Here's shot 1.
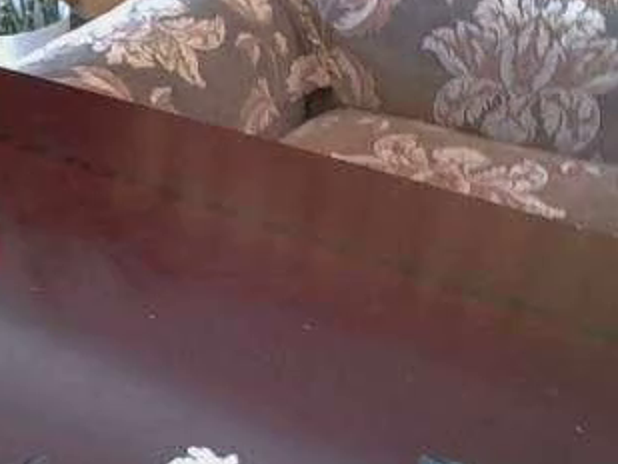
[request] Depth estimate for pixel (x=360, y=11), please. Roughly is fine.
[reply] 1.3 m
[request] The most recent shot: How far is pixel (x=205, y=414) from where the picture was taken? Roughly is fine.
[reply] 0.3 m
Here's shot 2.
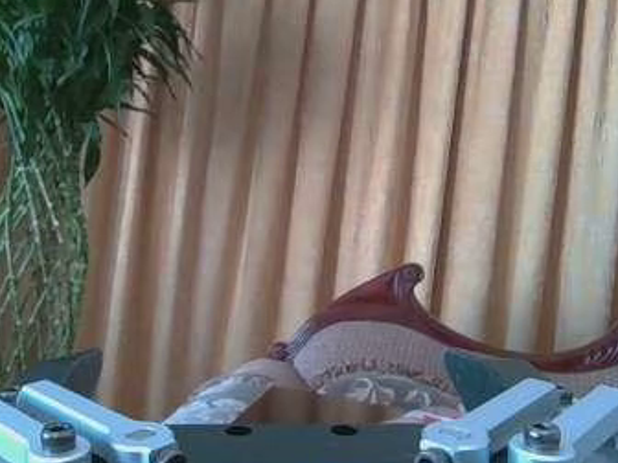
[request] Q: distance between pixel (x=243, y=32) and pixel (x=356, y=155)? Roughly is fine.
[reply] 0.6 m
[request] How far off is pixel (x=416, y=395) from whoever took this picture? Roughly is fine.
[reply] 1.7 m
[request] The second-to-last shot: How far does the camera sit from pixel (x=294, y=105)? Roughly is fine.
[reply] 1.3 m
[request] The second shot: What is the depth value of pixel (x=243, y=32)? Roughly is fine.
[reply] 2.5 m
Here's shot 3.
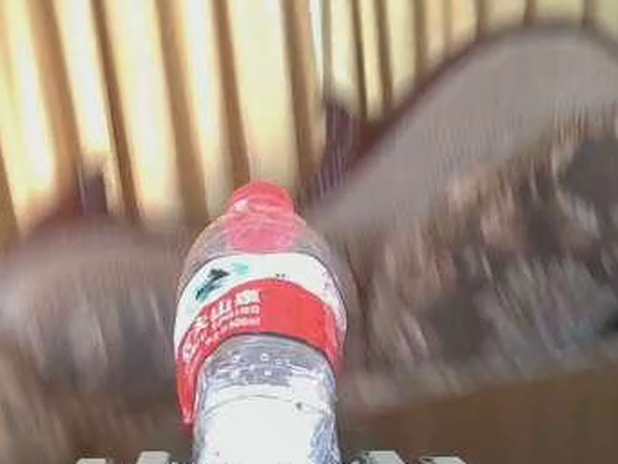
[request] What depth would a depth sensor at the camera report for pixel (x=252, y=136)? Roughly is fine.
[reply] 2.2 m
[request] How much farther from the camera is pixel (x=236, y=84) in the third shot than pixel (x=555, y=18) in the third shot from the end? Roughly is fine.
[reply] 0.9 m
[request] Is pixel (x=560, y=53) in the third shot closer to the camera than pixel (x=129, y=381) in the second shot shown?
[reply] yes
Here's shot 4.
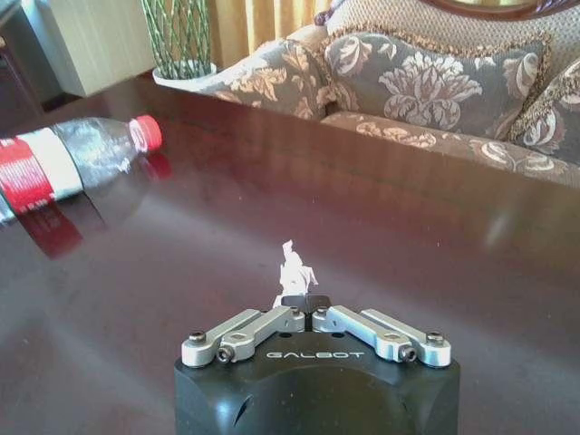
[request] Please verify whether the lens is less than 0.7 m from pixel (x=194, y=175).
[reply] yes
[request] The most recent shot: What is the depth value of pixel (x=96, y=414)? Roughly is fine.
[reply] 0.2 m
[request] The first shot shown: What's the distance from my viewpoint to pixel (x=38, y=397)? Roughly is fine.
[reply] 0.3 m
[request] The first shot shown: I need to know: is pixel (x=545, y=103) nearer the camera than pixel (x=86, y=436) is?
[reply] no
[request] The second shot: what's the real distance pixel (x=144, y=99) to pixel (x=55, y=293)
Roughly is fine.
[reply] 0.9 m
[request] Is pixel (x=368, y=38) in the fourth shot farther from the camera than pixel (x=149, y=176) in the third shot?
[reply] no
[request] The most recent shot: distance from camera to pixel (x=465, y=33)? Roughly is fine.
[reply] 1.2 m
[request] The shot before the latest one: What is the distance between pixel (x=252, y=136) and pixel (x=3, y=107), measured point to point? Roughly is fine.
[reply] 0.7 m
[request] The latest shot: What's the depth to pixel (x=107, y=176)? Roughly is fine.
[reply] 0.3 m
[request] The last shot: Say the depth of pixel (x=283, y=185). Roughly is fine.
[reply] 0.3 m
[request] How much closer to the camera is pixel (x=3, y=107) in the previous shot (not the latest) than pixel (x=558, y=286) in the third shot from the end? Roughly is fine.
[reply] 0.4 m
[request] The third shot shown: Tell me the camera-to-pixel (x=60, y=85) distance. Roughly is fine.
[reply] 2.0 m
